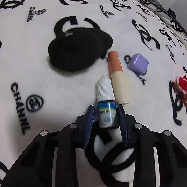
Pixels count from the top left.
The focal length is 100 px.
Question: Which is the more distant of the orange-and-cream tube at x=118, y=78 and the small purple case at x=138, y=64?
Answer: the small purple case

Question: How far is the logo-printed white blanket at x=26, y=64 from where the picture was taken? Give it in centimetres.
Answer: 9.6 cm

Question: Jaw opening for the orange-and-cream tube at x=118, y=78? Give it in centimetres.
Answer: 1.9 cm

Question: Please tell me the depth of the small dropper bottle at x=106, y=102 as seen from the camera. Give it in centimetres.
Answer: 11.1 cm

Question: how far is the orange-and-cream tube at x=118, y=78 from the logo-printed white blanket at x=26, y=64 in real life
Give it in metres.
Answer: 0.130 m

